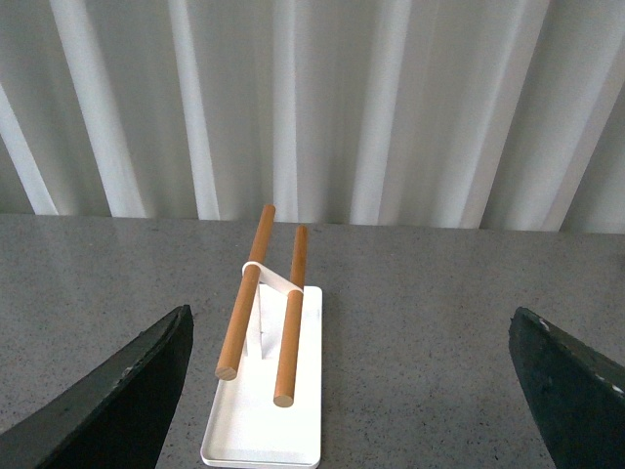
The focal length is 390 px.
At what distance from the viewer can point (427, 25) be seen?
53.3 centimetres

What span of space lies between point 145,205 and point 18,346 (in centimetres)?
31.3

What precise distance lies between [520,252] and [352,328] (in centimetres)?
36.1

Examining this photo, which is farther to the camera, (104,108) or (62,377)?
(104,108)

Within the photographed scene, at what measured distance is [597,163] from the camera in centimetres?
68.2

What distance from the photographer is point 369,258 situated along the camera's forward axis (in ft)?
2.068

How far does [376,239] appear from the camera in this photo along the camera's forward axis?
0.683 m

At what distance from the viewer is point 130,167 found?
2.134ft

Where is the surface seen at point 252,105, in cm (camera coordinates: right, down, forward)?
(-9.5, -21.4, 61.6)

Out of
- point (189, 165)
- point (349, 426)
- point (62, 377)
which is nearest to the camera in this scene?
point (349, 426)

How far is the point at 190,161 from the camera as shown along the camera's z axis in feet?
2.120

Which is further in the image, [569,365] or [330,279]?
[330,279]

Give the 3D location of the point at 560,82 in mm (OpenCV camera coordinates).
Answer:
(380, -242, 591)

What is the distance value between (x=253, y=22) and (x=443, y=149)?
35.9cm

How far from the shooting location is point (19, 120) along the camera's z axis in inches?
23.61

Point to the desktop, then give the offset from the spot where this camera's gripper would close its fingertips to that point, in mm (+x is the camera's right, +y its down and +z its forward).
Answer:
[420,333], offset (127, 96, 388)

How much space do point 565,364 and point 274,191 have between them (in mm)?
629

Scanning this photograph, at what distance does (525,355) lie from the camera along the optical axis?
0.304 ft
